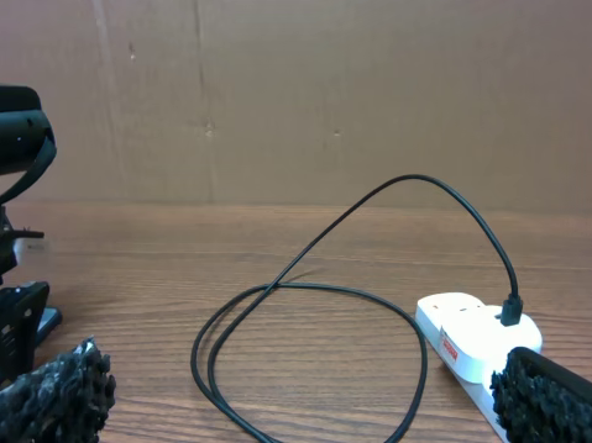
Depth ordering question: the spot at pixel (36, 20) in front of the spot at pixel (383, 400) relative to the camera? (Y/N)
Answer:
N.
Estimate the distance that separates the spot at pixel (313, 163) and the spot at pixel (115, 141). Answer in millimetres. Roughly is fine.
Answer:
304 mm
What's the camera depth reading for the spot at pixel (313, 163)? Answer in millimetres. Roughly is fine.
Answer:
Its depth is about 606 mm.
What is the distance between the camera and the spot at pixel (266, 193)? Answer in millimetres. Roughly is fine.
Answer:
Depth: 632 mm.
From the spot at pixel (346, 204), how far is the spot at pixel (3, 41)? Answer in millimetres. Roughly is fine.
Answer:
~546 mm
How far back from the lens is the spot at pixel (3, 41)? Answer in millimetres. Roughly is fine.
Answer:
It's about 574 mm away.
